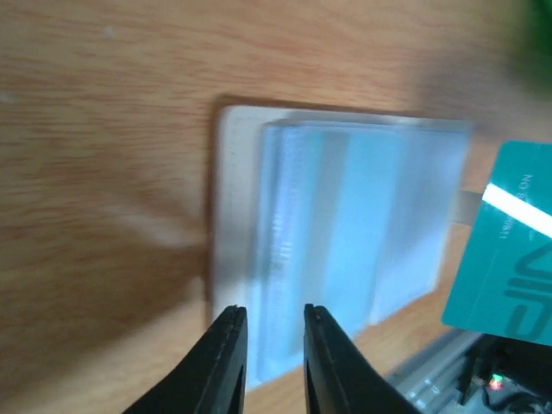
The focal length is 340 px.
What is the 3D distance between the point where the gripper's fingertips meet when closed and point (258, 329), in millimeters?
25

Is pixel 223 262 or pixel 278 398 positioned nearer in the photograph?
pixel 223 262

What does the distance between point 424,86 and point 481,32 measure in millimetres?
54

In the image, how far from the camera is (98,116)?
73mm

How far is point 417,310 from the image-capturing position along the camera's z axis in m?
0.221

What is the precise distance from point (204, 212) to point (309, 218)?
0.120ft

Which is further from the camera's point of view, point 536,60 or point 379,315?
point 536,60

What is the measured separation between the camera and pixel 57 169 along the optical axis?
71 millimetres

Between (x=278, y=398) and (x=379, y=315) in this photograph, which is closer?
(x=278, y=398)

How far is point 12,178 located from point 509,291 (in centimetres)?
17.1

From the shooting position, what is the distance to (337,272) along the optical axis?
0.441ft

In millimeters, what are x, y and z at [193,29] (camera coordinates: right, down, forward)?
(-19, -42, 81)

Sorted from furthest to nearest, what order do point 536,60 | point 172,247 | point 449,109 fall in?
point 536,60 → point 449,109 → point 172,247

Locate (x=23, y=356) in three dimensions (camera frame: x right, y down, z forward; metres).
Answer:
(-0.058, 0.035, 0.078)

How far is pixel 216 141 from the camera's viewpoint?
9.3 centimetres

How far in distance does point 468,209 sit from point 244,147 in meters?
0.159

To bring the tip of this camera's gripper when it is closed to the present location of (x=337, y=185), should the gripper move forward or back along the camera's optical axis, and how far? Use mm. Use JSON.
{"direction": "forward", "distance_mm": 24}

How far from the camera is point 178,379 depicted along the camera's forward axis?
5.8cm

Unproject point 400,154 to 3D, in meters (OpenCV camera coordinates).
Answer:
(0.054, -0.021, 0.142)

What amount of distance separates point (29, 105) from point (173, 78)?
0.030m

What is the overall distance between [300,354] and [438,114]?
0.129 m

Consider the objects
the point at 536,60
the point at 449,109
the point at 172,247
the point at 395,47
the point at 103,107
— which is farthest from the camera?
the point at 536,60

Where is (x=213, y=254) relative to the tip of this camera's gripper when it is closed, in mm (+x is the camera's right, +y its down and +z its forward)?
(-19, -19, 7)

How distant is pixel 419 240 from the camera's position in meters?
0.178

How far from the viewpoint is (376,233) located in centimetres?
14.5

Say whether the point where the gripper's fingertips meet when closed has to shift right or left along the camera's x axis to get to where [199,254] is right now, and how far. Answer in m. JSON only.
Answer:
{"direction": "left", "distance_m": 0.023}

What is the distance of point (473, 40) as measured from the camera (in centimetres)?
16.6
